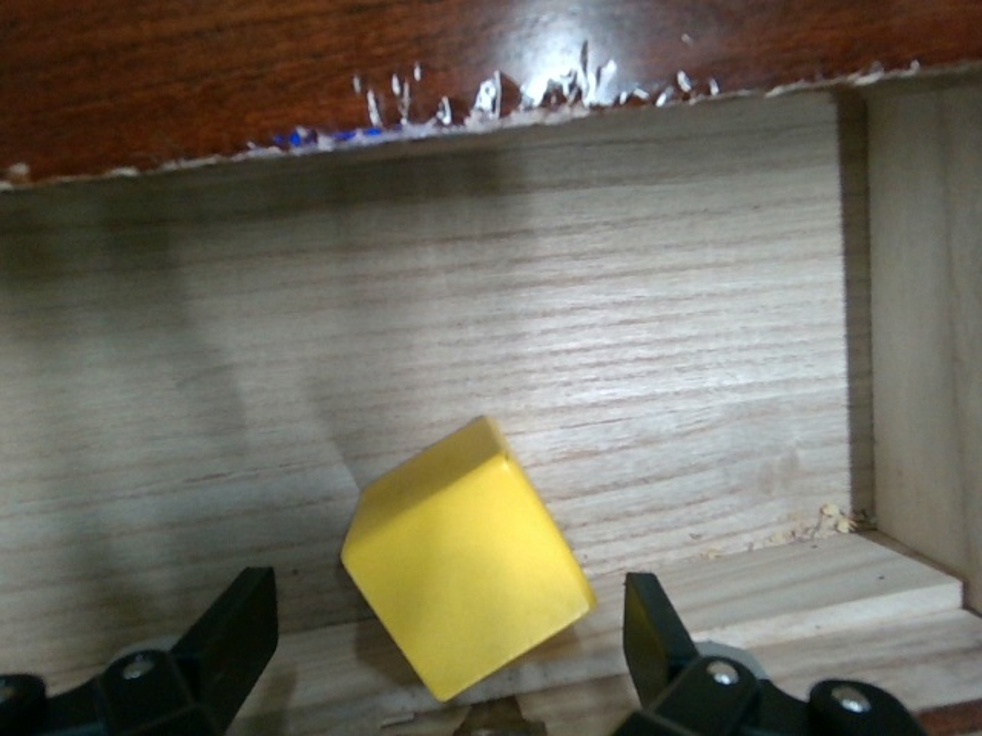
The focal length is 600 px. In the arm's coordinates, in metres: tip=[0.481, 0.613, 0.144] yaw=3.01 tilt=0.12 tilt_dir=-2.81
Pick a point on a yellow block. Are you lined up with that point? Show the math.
Yellow block: at (465, 555)
Where the gripper would land: (455, 586)
Offset right in the picture ≈ 0.002 m
Offset up in the picture ≈ 0.015 m
Picture right, in the arm's axes = (cos(yaw), sin(yaw)) = (cos(3.01), sin(3.01)) = (-0.991, 0.131)
Picture up, in the arm's axes = (-sin(yaw), cos(yaw)) = (-0.131, -0.991)
Move = offset right × picture right + offset up × picture up = 0.002 × (-0.991, 0.131) + 0.015 × (-0.131, -0.991) = (-0.004, -0.015) m
Target = tip + move = (0.481, 0.613) + (-0.004, -0.015) = (0.477, 0.598) m
Length of the move = √((-0.004)² + (-0.015)²) = 0.016 m
Lined up (within 0.02 m)? 0.016 < 0.02, so yes
